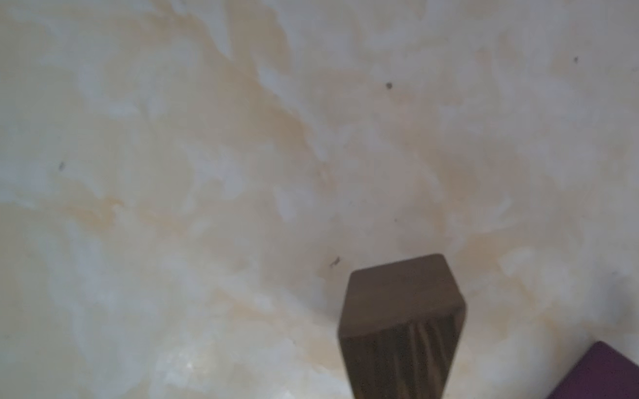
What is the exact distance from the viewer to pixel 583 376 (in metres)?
0.093

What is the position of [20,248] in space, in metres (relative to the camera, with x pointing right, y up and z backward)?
(-0.089, -0.015, -0.120)

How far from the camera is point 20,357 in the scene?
0.124m

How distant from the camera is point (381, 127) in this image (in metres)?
0.102

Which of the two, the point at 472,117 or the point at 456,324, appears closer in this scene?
the point at 456,324

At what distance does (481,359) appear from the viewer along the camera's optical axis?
0.102m

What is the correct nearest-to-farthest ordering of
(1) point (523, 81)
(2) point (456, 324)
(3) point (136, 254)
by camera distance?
(2) point (456, 324) → (1) point (523, 81) → (3) point (136, 254)

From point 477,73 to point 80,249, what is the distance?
0.133 meters

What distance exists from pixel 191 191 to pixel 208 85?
0.098 ft

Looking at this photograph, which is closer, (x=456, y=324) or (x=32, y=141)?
(x=456, y=324)

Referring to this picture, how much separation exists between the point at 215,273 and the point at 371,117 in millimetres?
68

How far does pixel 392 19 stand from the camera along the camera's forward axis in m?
0.100

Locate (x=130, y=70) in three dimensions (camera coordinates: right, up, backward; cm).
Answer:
(-5.2, 3.4, -11.2)

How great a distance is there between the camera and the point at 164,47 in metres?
0.110

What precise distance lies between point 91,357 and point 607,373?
171 millimetres

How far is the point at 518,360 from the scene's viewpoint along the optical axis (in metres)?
0.100

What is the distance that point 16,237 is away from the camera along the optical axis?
120mm

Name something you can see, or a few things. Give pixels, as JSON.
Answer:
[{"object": "brown wedge", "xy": [401, 330]}]
